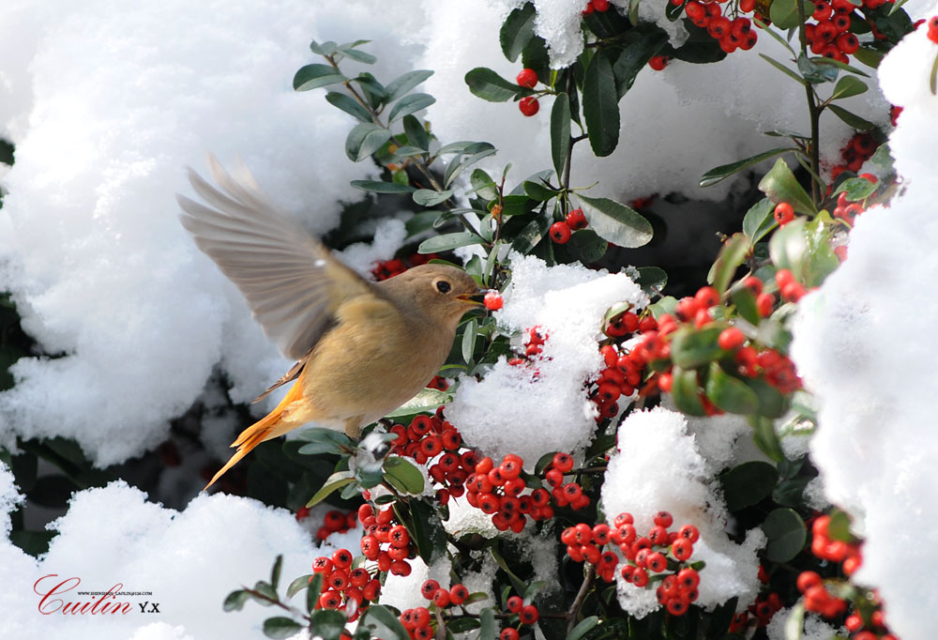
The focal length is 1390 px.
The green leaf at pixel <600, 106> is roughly 0.6 in across.
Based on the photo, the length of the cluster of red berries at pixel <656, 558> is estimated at 1.9 in.
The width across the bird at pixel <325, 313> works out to 5.0 in.
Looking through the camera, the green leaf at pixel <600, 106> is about 22.8 in away.
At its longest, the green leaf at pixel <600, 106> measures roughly 1.7 in.
